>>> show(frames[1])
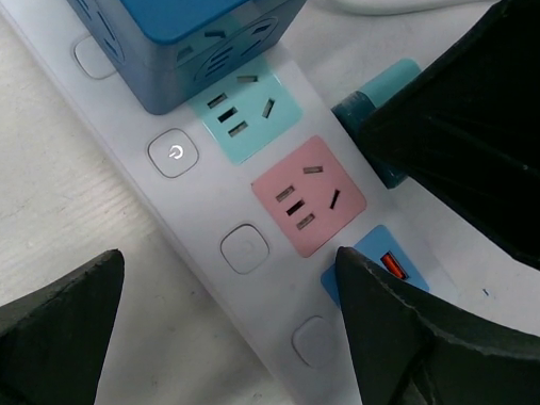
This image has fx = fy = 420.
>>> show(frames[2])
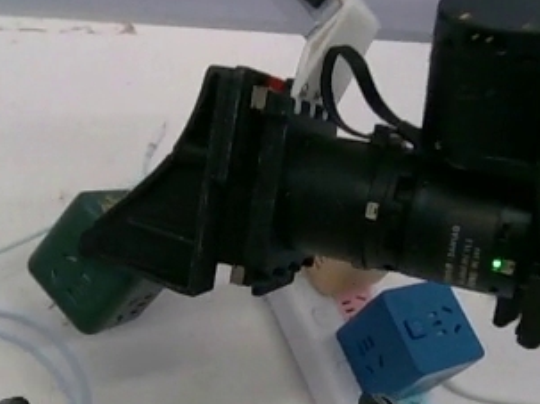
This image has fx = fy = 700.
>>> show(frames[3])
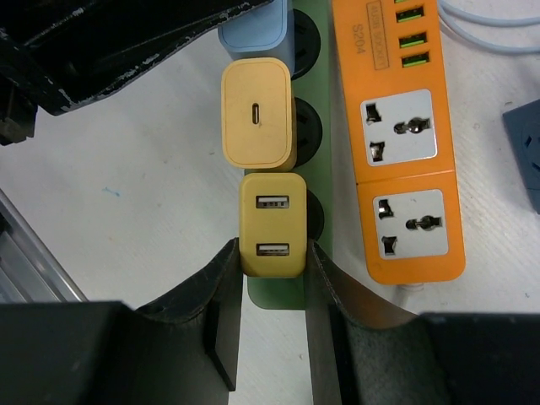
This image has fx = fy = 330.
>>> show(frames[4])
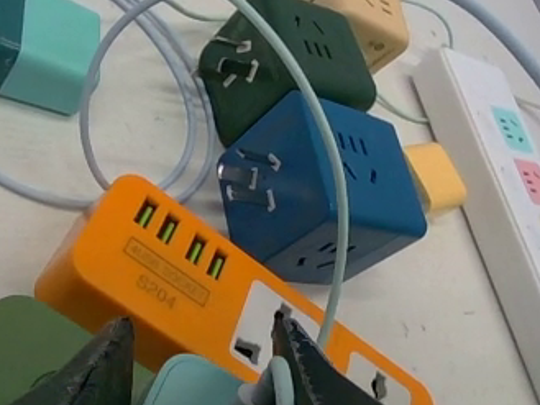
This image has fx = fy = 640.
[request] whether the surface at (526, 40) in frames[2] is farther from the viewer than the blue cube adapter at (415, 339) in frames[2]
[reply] no
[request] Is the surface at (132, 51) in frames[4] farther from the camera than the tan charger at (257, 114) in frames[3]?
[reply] yes
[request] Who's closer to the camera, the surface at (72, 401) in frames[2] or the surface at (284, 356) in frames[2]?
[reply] the surface at (72, 401) in frames[2]
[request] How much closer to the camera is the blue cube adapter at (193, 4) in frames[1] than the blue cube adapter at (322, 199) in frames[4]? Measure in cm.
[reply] 15.0 cm
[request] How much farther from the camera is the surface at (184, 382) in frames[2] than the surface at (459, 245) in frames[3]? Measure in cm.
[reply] 27.5 cm
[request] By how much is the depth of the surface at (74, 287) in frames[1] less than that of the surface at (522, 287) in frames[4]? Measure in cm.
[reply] 27.6 cm
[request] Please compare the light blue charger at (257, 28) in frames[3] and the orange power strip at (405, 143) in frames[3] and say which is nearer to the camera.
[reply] the light blue charger
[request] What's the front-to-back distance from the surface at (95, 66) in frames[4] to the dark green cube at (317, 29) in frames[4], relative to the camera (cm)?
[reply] approximately 5.3 cm
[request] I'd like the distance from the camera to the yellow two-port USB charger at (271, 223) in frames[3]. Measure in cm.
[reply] approximately 13.1 cm
